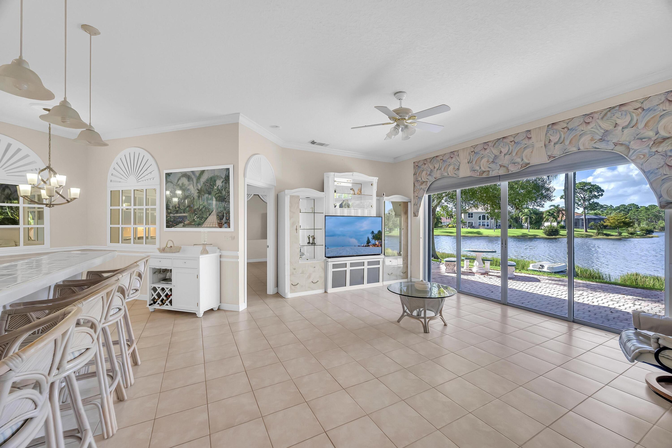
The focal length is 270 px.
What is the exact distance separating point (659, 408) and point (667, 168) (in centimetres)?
236

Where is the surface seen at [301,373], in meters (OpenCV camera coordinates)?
(-0.32, 1.40, 2.52)

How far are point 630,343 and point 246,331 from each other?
3881mm

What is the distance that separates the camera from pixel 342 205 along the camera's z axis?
568 cm

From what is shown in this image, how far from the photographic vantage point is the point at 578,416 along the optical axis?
6.53ft

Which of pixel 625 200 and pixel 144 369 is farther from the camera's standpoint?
pixel 625 200

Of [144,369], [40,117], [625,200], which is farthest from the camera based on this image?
[625,200]

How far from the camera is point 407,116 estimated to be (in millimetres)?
3273

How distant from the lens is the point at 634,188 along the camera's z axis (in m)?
3.36

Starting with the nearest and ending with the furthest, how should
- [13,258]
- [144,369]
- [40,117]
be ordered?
[40,117] < [144,369] < [13,258]

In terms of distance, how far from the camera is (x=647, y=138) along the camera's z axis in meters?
2.96

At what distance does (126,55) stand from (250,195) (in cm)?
448

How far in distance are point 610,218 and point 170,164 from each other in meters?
6.51

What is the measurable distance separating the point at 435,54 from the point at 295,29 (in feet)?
4.44

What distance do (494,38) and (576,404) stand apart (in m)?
3.10

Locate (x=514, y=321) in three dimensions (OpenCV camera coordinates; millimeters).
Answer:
(2533, 1388, 3828)

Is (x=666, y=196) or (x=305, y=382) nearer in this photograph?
(x=305, y=382)

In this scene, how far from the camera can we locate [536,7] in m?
2.05

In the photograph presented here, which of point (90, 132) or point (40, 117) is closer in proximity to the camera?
point (40, 117)

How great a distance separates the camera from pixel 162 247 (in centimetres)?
452

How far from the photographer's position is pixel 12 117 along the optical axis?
4.07 m

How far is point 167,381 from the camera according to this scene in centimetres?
240

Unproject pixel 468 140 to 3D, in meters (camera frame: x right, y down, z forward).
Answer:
(2.42, -1.53, 4.94)
